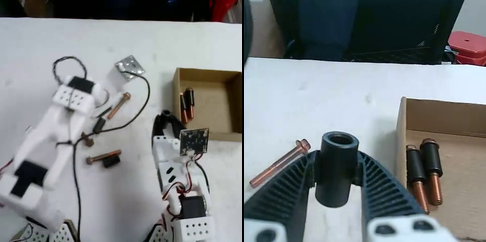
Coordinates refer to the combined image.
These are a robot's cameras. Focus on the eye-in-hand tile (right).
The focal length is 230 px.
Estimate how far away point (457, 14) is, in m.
0.648
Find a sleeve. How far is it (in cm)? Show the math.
Location: (338, 171)
Edges: (328, 206), (343, 132)
Apparent size = sqrt((343 - 328)**2 + (206 - 132)**2) = 76 px
Physical size ~ 4.4 cm
Depth = focal length * physical size / apparent size = 230 * 4.4 / 76 = 13.3 cm
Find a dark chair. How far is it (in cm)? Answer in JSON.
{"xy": [330, 27], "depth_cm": 52.3}
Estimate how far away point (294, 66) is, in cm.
48.6
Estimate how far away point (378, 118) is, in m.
0.340
